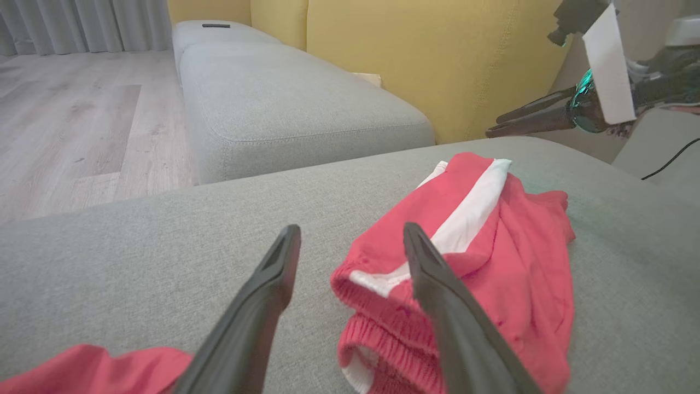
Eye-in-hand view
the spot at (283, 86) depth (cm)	65.6
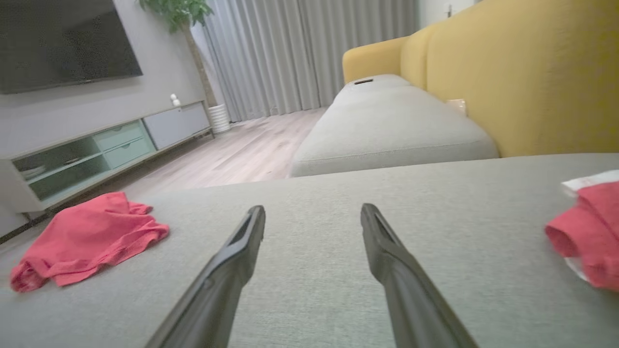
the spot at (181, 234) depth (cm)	35.5
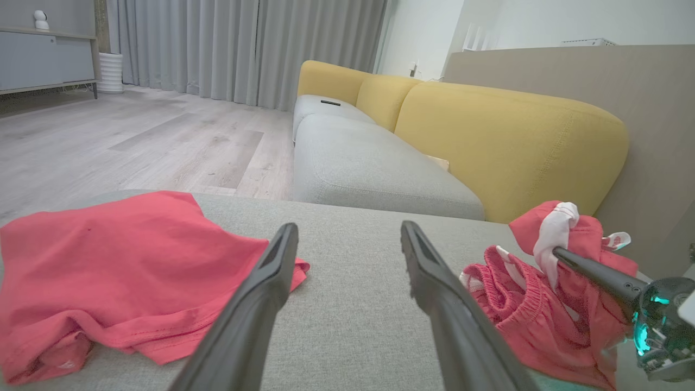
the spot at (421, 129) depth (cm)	138.8
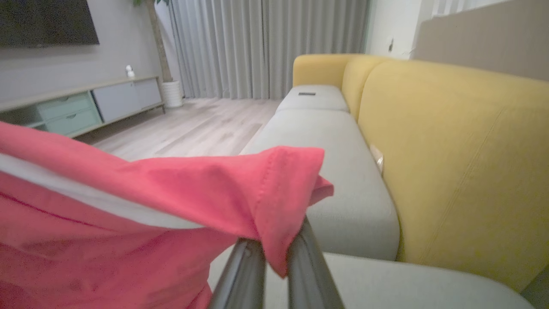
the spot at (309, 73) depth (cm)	259.8
